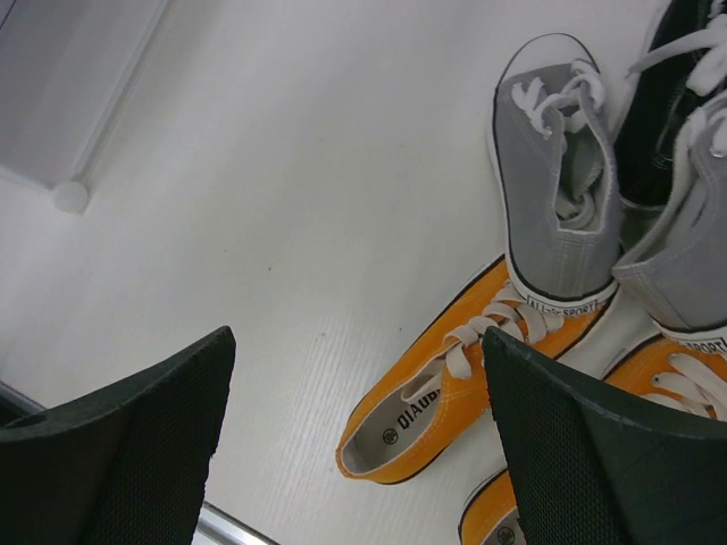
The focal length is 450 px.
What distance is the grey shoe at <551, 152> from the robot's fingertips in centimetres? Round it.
21cm away.

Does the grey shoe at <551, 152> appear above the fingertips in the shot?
Yes.

